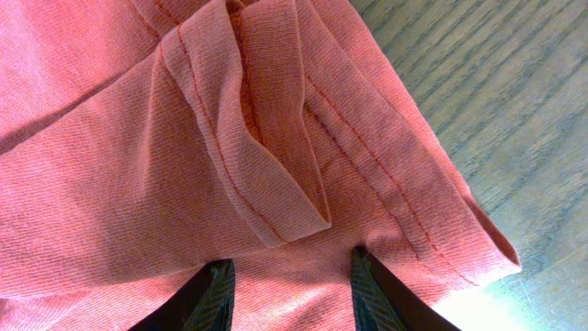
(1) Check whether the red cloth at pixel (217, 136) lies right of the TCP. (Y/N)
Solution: N
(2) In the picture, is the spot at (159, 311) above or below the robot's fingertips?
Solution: below
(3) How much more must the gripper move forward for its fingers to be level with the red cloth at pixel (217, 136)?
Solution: 8 mm
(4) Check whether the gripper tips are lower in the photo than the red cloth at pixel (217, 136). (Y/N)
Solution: Y
